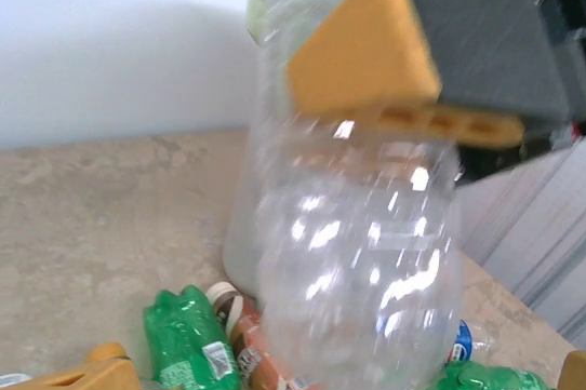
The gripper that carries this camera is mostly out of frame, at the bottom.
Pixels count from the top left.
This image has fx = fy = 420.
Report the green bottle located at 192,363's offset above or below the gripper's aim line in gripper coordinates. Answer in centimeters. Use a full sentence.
In the gripper's frame, the vertical correction needed to align with the green bottle located at 192,363 is 19.6 centimetres down.
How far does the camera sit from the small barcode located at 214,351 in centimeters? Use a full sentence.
The small barcode located at 214,351 is at a depth of 36.1 centimetres.
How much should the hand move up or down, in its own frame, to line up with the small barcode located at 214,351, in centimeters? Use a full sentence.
The up/down move of the end effector in its own frame that lines it up with the small barcode located at 214,351 is 18.8 centimetres down.
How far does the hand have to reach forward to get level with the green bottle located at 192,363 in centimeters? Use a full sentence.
The along-axis distance from the fingertips to the green bottle located at 192,363 works out to 19.8 centimetres.
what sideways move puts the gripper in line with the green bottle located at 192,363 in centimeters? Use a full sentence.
I need to move sideways to line up with the green bottle located at 192,363, and the move is 12.9 centimetres left.
